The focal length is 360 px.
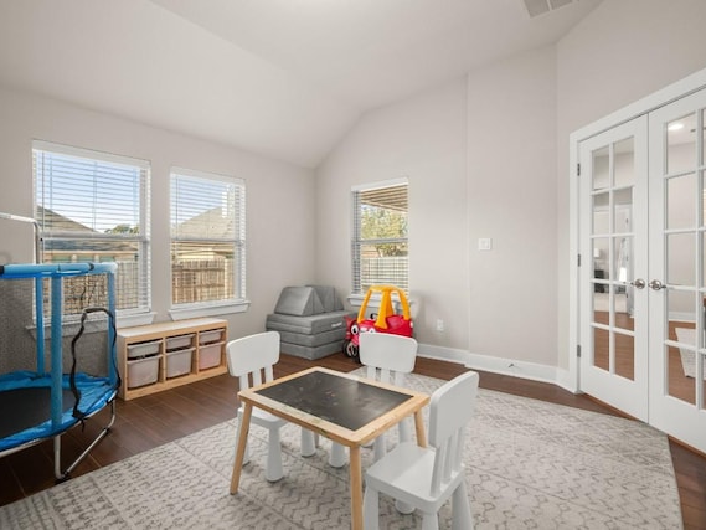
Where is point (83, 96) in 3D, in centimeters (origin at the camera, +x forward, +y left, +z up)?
(321, 240, 151)

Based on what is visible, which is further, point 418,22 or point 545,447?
point 418,22

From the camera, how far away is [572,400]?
305 centimetres

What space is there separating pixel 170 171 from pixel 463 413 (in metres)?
3.93

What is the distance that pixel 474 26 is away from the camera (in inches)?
126

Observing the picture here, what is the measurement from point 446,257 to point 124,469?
11.5ft

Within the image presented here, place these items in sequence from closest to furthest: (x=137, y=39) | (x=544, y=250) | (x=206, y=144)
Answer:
(x=137, y=39) → (x=544, y=250) → (x=206, y=144)

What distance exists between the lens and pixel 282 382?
1.93 metres

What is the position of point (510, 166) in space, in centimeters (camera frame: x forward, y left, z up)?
(369, -161, 100)

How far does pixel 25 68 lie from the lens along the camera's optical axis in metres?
2.84

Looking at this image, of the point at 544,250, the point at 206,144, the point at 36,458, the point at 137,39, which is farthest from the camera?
the point at 206,144

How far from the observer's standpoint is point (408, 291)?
15.1 feet

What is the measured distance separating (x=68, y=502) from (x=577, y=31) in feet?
15.9

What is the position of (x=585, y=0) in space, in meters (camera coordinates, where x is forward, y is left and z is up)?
(2.88, -1.85, 2.10)

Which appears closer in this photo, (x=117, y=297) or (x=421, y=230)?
(x=117, y=297)

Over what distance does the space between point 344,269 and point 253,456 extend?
3.30 meters

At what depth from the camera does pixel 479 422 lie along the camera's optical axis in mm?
2647

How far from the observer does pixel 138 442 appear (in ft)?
7.89

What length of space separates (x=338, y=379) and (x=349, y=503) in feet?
1.93

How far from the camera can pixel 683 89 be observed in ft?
7.39

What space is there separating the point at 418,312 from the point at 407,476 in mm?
3146

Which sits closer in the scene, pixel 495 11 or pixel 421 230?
pixel 495 11

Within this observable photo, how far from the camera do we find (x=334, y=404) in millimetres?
1656
